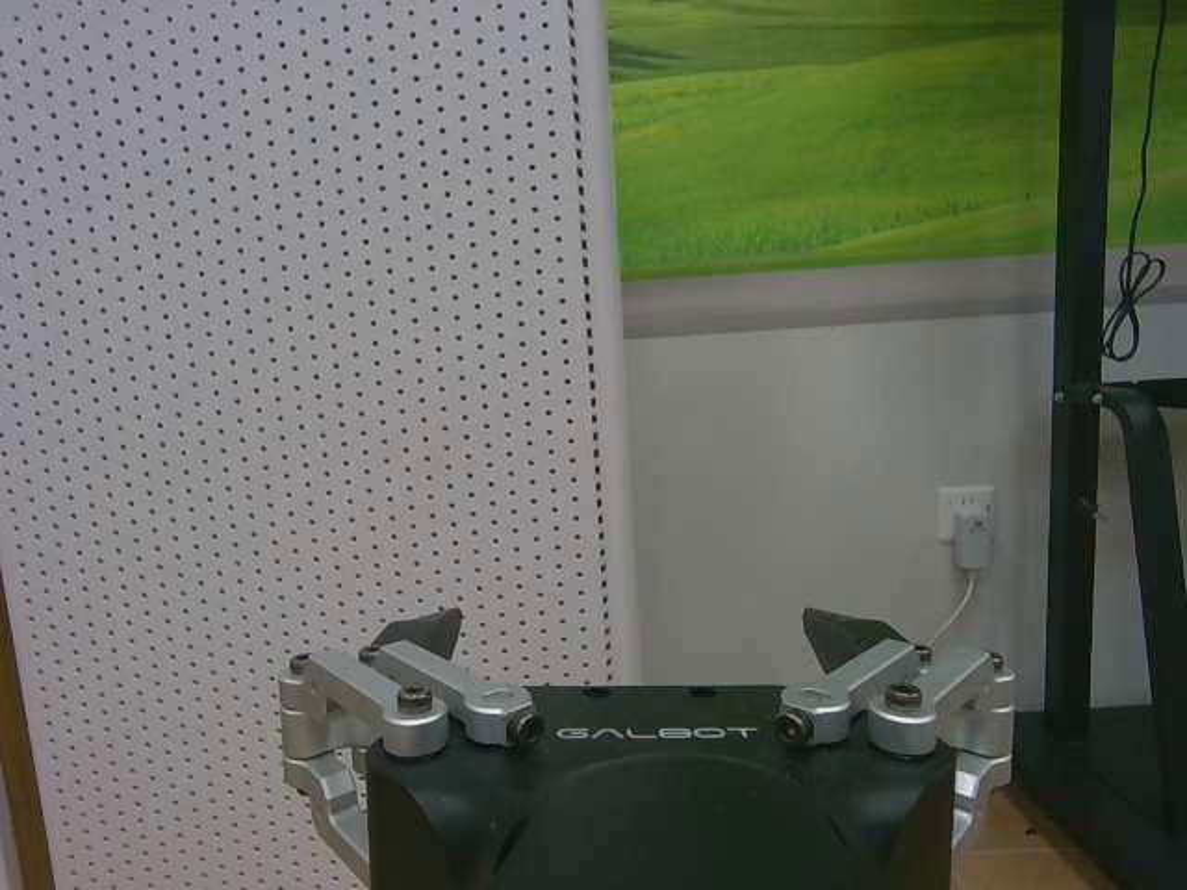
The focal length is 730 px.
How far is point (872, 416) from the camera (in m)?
1.105
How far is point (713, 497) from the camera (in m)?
1.132
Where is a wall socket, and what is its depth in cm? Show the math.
Position in the image: (957, 499)
Opposite edges: (939, 512), (993, 512)
Apparent span = 993 - 939 = 54 px
Physical span: about 7.8 cm
Distance from the camera = focal length * physical span / apparent span = 730 * 7.8 / 54 = 105.4 cm
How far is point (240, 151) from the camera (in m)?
0.566
